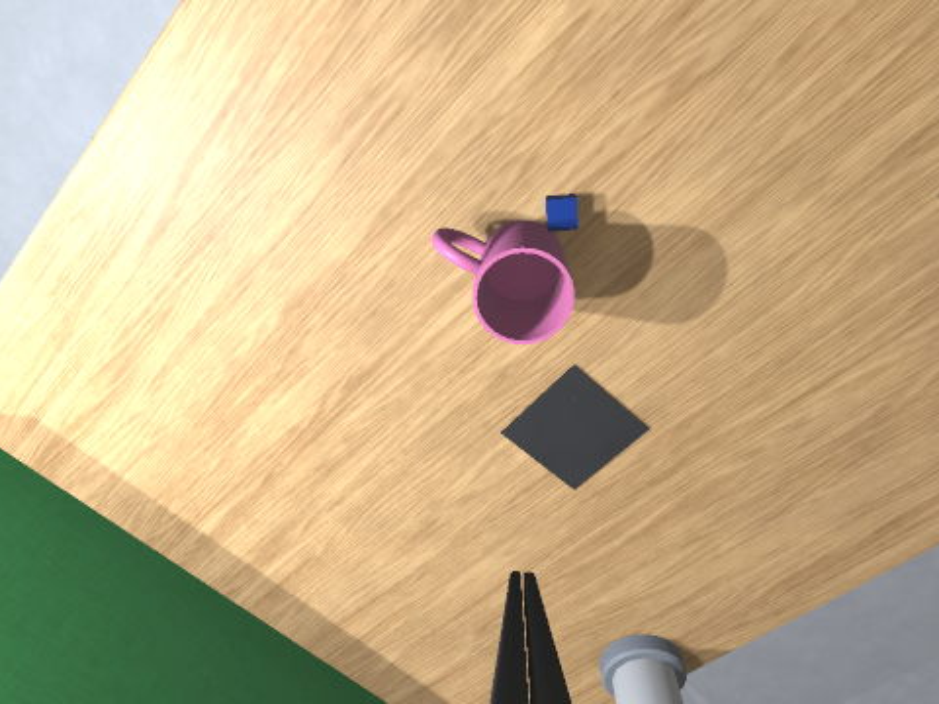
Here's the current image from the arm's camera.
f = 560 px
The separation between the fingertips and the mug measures 323 mm.
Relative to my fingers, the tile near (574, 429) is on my right.
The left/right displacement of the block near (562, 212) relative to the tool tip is 43 mm to the right.
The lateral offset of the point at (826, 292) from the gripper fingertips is 249 mm to the right.
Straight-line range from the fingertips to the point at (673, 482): 421 mm.
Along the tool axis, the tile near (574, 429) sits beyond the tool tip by 327 mm.
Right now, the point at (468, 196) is 329 mm from the gripper tips.
